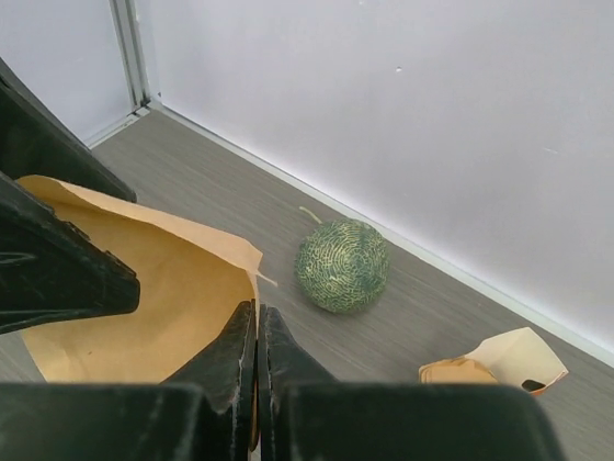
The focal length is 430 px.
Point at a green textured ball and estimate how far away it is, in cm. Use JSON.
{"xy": [342, 263], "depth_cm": 49.7}
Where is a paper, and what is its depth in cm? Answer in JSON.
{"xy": [195, 269], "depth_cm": 16.7}
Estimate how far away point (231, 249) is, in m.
0.16
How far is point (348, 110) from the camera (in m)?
0.60
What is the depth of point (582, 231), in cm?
50.5
